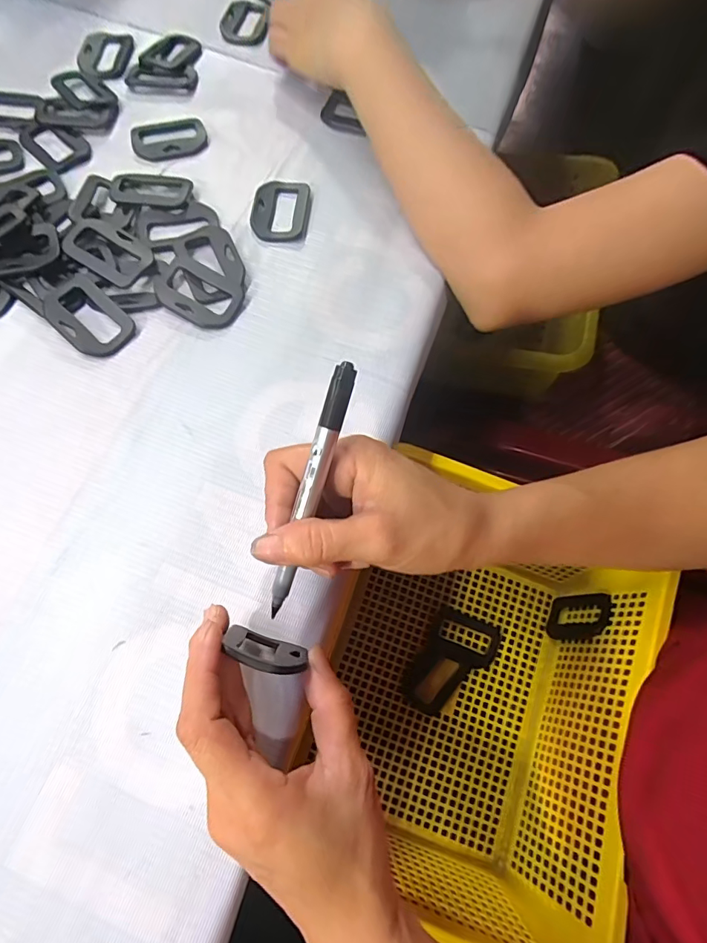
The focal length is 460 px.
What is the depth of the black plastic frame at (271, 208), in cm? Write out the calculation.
Endpoints: (281, 181), (281, 244)
Physical size ≈ 4.8 cm
Size in the image = 244 - 181 = 63 px
Distance = focal length * physical size / size in the image = 460 * 4.8 / 63 = 35.0 cm
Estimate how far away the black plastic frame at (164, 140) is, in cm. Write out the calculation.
Endpoints: (132, 148), (207, 135)
Physical size ≈ 6.3 cm
Size in the image = sqrt((207 - 132)^2 + (148 - 135)^2) = 76 px
Distance = focal length * physical size / size in the image = 460 * 6.3 / 76 = 38.1 cm
